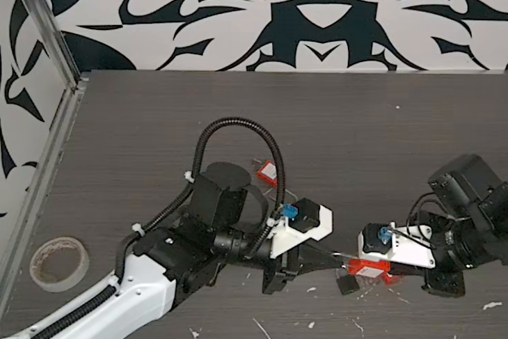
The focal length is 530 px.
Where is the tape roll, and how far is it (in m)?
(58, 265), 0.932 m
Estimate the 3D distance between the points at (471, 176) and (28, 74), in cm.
93.3
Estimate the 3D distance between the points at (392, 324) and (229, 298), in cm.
27.5
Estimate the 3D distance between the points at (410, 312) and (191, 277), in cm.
45.4
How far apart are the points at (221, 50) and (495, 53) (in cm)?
64.8
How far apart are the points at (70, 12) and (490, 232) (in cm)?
99.1
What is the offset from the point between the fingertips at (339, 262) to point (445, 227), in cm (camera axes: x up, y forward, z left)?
5.9, -6.7, -12.5
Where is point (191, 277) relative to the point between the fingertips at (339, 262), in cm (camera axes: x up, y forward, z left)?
1.6, -13.1, 17.6
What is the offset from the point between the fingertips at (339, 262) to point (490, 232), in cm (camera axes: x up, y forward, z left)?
7.1, -15.6, -15.0
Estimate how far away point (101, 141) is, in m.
1.202
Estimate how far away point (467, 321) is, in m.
0.874
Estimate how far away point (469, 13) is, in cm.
117.3
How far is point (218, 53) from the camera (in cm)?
124.8
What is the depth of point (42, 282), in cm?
90.3
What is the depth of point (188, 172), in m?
0.630
